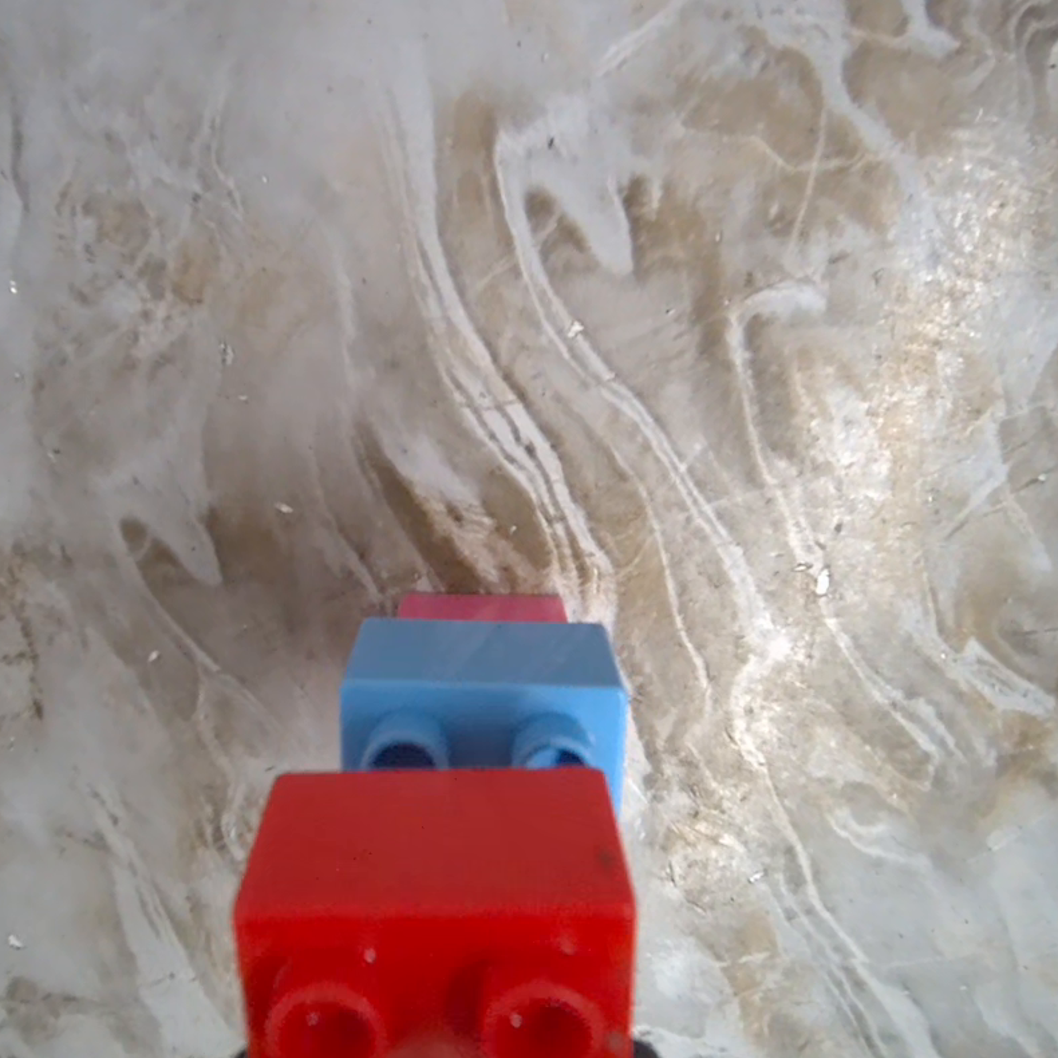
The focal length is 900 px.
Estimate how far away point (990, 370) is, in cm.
16.0
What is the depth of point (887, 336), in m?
0.16
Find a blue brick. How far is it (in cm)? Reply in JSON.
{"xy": [451, 691], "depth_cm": 9.7}
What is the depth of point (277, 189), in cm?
15.6
